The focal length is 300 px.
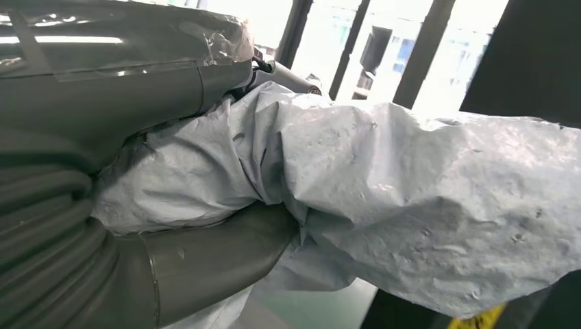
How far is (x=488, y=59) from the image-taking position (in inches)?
6.68
